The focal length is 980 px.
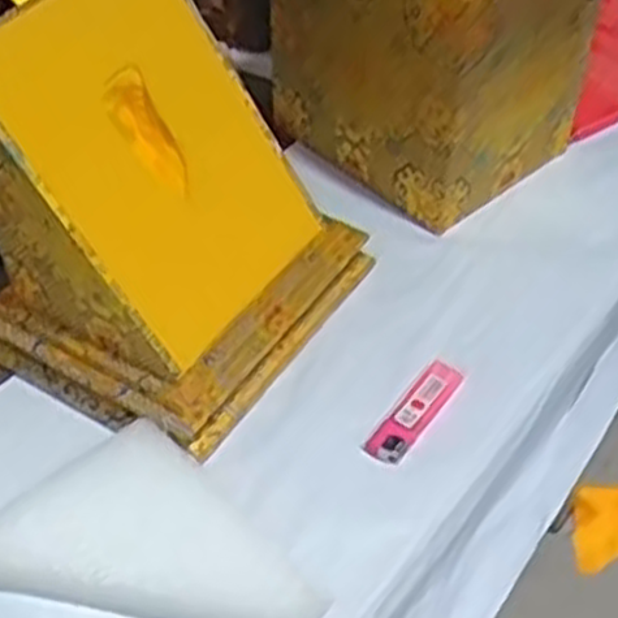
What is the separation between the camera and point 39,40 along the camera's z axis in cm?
52.0

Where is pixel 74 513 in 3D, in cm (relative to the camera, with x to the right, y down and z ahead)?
(-12.0, 10.5, 50.7)

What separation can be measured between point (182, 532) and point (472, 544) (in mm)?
175

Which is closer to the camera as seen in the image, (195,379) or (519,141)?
(195,379)

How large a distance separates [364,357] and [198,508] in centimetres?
16.2

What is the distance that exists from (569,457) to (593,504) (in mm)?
784

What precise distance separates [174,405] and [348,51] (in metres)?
0.268

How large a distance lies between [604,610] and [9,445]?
0.931 metres

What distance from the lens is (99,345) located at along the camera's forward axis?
567 mm

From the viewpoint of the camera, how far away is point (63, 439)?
0.573 metres

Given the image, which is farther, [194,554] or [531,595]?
[531,595]

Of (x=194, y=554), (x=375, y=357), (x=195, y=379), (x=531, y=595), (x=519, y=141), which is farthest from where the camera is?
(x=531, y=595)

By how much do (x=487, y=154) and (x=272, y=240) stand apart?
175 millimetres

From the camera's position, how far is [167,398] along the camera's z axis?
55.1cm

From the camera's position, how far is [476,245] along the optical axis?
678 millimetres

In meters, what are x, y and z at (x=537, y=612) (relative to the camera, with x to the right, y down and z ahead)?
(0.293, 0.387, 1.237)

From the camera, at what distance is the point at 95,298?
0.535 metres

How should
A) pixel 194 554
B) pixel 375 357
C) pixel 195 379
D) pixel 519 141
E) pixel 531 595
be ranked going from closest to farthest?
pixel 194 554 → pixel 195 379 → pixel 375 357 → pixel 519 141 → pixel 531 595

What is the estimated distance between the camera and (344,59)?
664 mm

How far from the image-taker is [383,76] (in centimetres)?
64.2

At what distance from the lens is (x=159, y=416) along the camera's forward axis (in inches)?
21.77

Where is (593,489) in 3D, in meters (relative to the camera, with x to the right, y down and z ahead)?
(0.400, 0.254, 1.360)

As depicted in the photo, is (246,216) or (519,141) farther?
(519,141)
